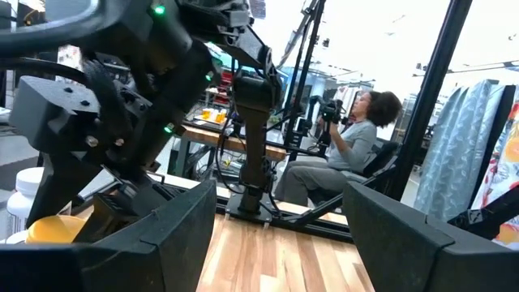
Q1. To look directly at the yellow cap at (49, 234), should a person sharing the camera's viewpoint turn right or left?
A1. Left

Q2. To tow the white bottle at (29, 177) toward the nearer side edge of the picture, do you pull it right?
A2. No

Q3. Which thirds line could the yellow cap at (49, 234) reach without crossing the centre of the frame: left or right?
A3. Left

